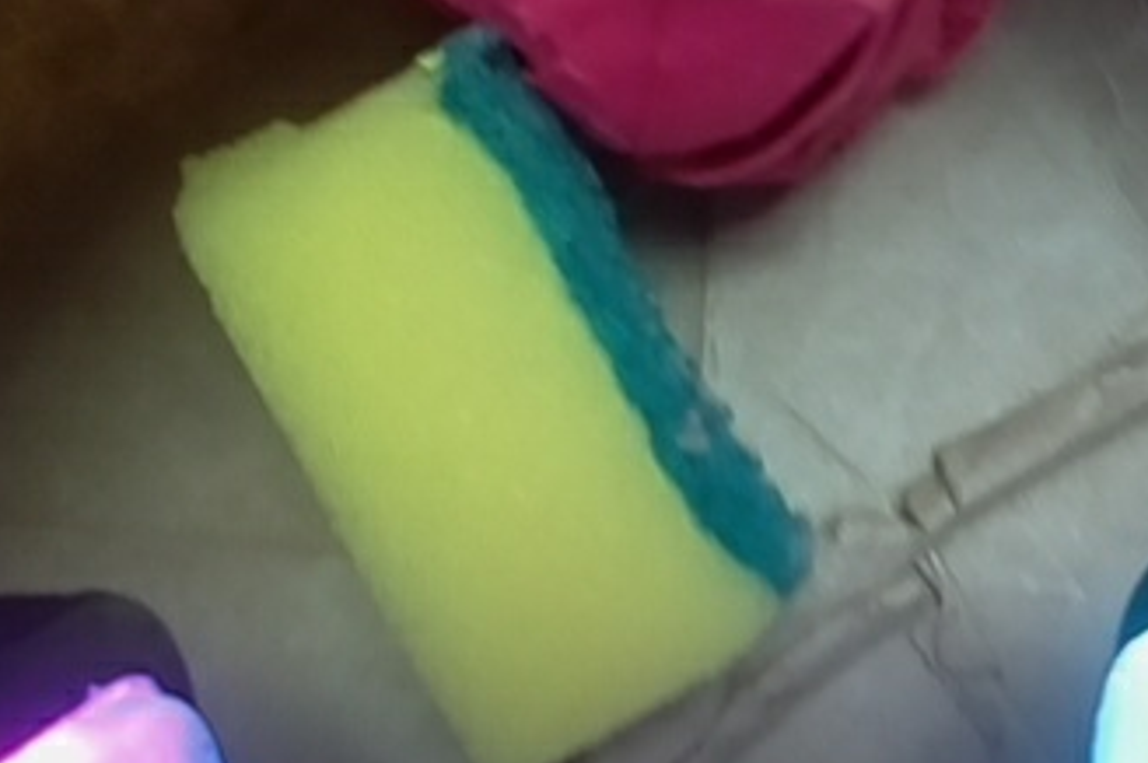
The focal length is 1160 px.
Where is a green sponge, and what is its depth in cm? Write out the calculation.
Position in the image: (558, 519)
Edges: (330, 121), (668, 698)
Apparent size = sqrt((668 - 330)^2 + (698 - 121)^2) = 669 px
Real size ≈ 4.8 cm
Depth = focal length * real size / apparent size = 1160 * 4.8 / 669 = 8.3 cm
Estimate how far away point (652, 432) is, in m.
0.083
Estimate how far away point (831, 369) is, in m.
0.108
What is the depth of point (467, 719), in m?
0.083
